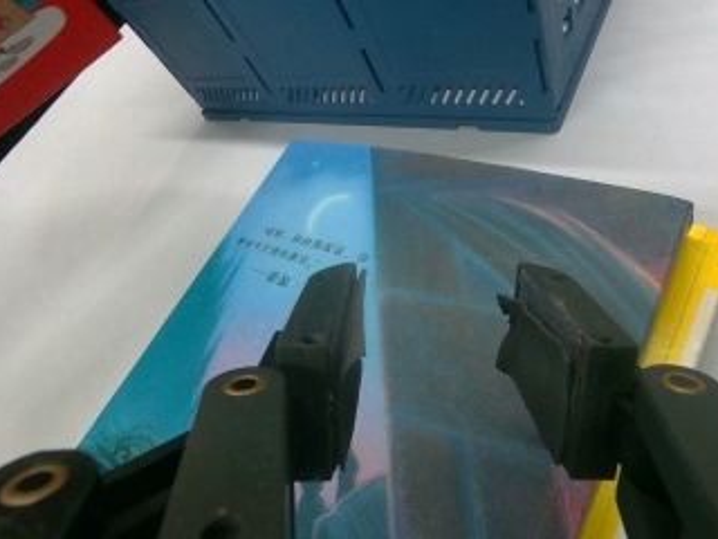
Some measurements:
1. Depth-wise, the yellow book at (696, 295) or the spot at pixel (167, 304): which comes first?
the yellow book at (696, 295)
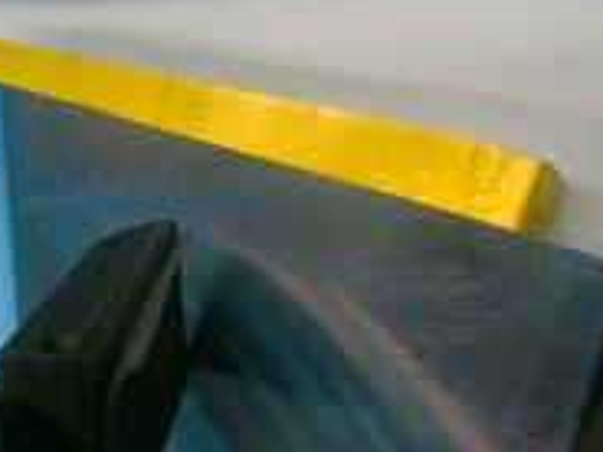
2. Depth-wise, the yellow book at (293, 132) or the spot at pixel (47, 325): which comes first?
the spot at pixel (47, 325)
